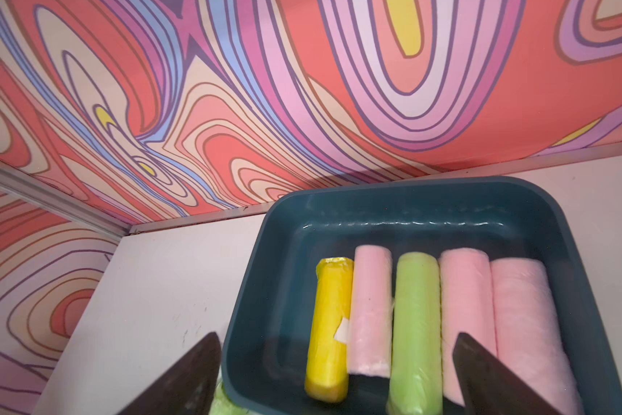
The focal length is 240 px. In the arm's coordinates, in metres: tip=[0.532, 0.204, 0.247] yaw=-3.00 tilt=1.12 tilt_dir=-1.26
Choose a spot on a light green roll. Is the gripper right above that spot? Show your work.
Light green roll: at (414, 405)
Spot straight below the gripper: (399, 377)
Error right in the image ~ 0.011 m
Error up in the image ~ -0.020 m
Image right, in the arm's axes = (cos(yaw), sin(yaw)) = (cos(-3.00), sin(-3.00)) = (-0.990, -0.141)
Image up, in the arm's axes = (-sin(yaw), cos(yaw)) = (0.141, -0.990)
Move = error right * image right + error up * image up = 0.011 * (-0.990, -0.141) + (-0.020) * (0.141, -0.990) = (-0.014, 0.018) m
Goal = tip + move = (0.532, 0.204) + (-0.014, 0.018) = (0.518, 0.222) m
Distance to move = sqrt((-0.014)**2 + 0.018**2) = 0.023 m
Lined up (within 0.02 m)? 0.023 >= 0.02, so no
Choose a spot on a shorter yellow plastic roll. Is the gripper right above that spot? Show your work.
Shorter yellow plastic roll: at (327, 367)
Spot straight below the gripper: (399, 377)
Error right in the image ~ -0.077 m
Error up in the image ~ 0.010 m
Image right, in the arm's axes = (cos(yaw), sin(yaw)) = (cos(-3.00), sin(-3.00)) = (-0.990, -0.141)
Image up, in the arm's axes = (-sin(yaw), cos(yaw)) = (0.141, -0.990)
Move = error right * image right + error up * image up = -0.077 * (-0.990, -0.141) + 0.010 * (0.141, -0.990) = (0.078, 0.001) m
Goal = tip + move = (0.532, 0.204) + (0.078, 0.001) = (0.610, 0.205) m
Distance to move = sqrt(0.078**2 + 0.001**2) = 0.078 m
Lined up (within 0.02 m)? 0.078 >= 0.02, so no
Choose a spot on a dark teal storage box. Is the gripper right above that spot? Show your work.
Dark teal storage box: at (501, 216)
Spot straight below the gripper: (399, 377)
Error right in the image ~ 0.144 m
Error up in the image ~ 0.156 m
Image right, in the arm's axes = (cos(yaw), sin(yaw)) = (cos(-3.00), sin(-3.00)) = (-0.990, -0.141)
Image up, in the arm's axes = (-sin(yaw), cos(yaw)) = (0.141, -0.990)
Move = error right * image right + error up * image up = 0.144 * (-0.990, -0.141) + 0.156 * (0.141, -0.990) = (-0.121, -0.175) m
Goal = tip + move = (0.532, 0.204) + (-0.121, -0.175) = (0.411, 0.029) m
Distance to move = sqrt((-0.121)**2 + (-0.175)**2) = 0.213 m
Lined up (within 0.02 m)? 0.213 >= 0.02, so no
